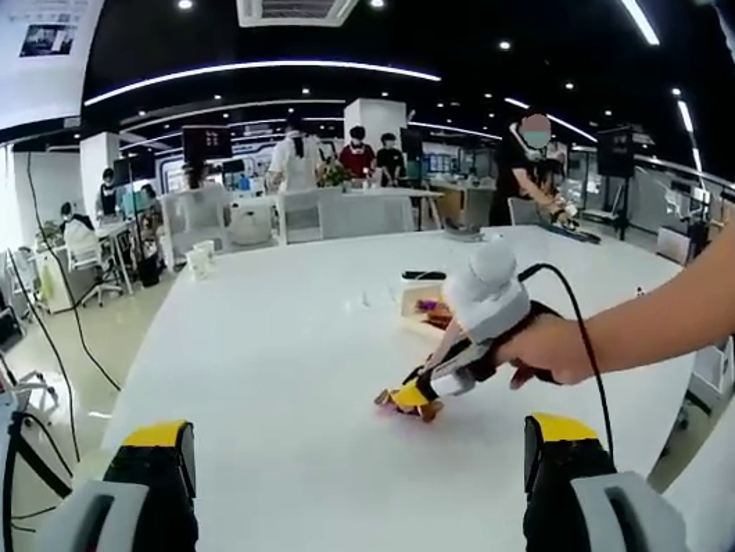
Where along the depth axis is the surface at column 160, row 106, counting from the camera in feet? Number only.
12
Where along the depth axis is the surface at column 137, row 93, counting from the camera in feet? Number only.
10
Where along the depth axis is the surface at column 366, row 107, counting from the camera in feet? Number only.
17
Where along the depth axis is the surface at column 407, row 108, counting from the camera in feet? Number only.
18
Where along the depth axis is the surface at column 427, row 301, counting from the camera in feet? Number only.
2
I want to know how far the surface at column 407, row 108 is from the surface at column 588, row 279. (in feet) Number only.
19
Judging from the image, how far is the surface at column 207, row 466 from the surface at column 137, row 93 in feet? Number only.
18
